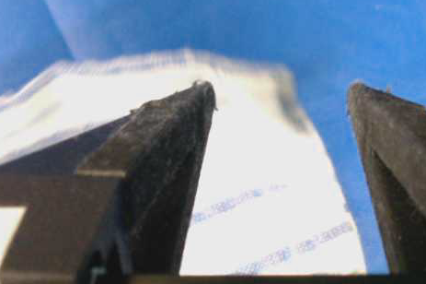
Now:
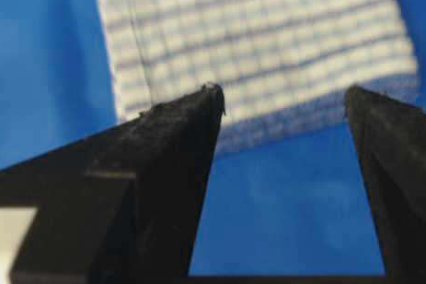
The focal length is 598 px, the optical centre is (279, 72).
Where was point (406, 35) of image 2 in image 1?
out of view
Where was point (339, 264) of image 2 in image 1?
out of view
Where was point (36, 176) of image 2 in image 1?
on the gripper
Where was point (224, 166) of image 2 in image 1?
out of view
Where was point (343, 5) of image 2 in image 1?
out of view
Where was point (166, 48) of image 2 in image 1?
out of view
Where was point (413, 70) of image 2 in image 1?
out of view
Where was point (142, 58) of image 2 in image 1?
out of view
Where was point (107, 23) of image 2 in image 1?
out of view
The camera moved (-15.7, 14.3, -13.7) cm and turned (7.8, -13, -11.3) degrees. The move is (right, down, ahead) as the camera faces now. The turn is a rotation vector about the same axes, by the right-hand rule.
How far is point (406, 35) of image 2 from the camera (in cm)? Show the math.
In image 1: out of view, so can't triangulate
Depth by eye ≈ 36.5 cm
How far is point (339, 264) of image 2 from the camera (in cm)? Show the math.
In image 1: out of view, so can't triangulate
Depth by eye ≈ 33.0 cm
